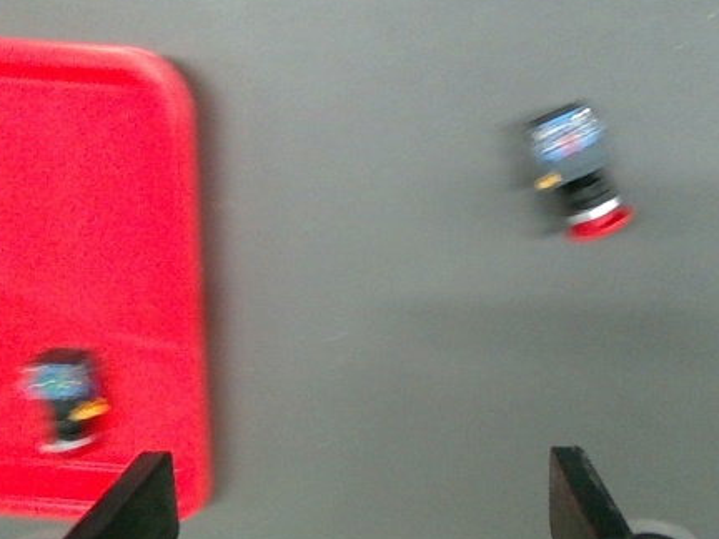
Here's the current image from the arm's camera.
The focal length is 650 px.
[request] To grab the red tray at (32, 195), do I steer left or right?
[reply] left
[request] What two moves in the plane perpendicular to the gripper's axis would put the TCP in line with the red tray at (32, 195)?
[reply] 0.231 m to the left / 0.074 m up
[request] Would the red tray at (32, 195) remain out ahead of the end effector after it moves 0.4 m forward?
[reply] no
